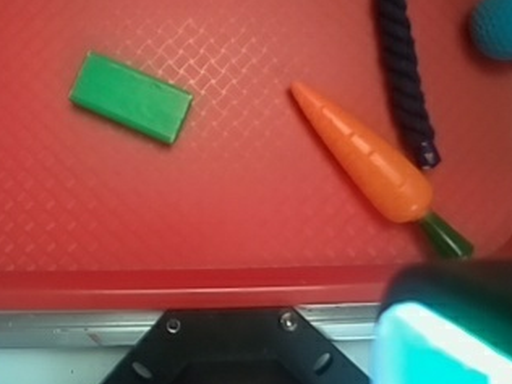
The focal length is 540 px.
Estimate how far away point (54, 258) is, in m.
0.29
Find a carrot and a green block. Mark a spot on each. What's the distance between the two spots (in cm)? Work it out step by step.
Carrot: at (362, 154), depth ≈ 28.5 cm
Green block: at (130, 96), depth ≈ 28.6 cm
Difference across the image ≈ 12.8 cm
Depth difference = 28.6 − 28.5 = 0.1 cm
Distance = √(difference across the image² + depth difference²) = √(12.8² + 0.1²) = 12.8 cm
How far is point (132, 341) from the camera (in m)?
0.29
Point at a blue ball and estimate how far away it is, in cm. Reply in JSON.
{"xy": [507, 21], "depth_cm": 28.0}
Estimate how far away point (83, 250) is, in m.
0.29
